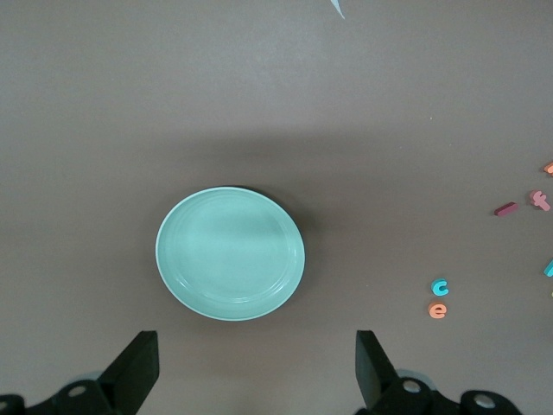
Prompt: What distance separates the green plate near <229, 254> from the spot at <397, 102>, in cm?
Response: ~29.4 cm.

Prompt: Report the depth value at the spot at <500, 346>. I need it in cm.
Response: ~52.9 cm.

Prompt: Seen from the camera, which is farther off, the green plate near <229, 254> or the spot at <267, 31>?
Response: The green plate near <229, 254>.

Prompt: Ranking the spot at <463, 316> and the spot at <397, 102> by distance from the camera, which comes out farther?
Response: The spot at <463, 316>.

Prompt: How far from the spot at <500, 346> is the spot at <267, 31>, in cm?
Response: ~57.8 cm.

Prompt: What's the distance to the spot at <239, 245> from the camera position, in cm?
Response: ~46.4 cm.

